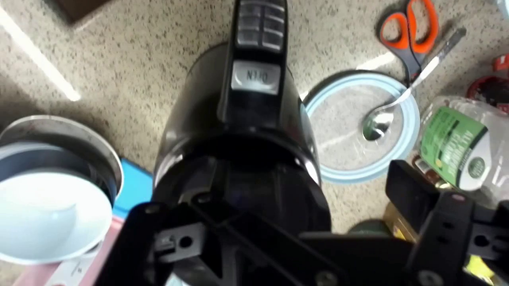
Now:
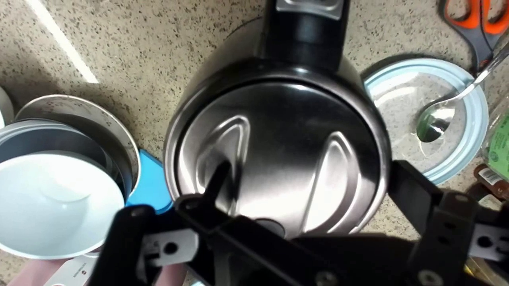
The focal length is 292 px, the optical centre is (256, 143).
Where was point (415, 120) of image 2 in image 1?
[362, 123]
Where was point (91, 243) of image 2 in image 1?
[83, 244]
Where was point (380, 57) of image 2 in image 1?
[331, 72]
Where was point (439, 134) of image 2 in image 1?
[380, 135]
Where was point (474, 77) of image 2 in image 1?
[406, 87]
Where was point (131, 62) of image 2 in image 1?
[107, 82]
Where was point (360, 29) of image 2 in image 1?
[312, 50]
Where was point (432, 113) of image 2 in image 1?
[374, 119]
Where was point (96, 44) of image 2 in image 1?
[72, 68]
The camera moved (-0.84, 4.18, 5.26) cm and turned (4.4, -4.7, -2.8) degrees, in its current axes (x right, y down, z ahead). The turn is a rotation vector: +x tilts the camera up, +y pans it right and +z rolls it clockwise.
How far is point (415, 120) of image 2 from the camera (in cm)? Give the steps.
Same point in image 1: (362, 123)
Lens distortion: small
Without the rotation = (362, 123) rotated by (-4.4, 4.7, 2.8) degrees = (390, 151)
Parallax in y = 151 - 120 = 31 px
Pixels from centre = 151 - 143 = 8 px
Depth = (focal length * move down - pixels from centre * move ahead) / parallax = (292 * 4.18 - 8 * 5.26) / 31 = (1220.56 - 42.08) / 31 = 1178.48 / 31 = 38.0 cm
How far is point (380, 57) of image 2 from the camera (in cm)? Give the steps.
Same point in image 1: (331, 72)
Lens distortion: small
Without the rotation = (331, 72) rotated by (-4.4, 4.7, 2.8) degrees = (359, 98)
Parallax in y = 98 - 57 = 41 px
Pixels from centre = 98 - 143 = -45 px
Depth = (focal length * move down - pixels from centre * move ahead) / parallax = (292 * 4.18 - (-45) * 5.26) / 41 = (1220.56 - (-236.7)) / 41 = 1457.26 / 41 = 35.5 cm
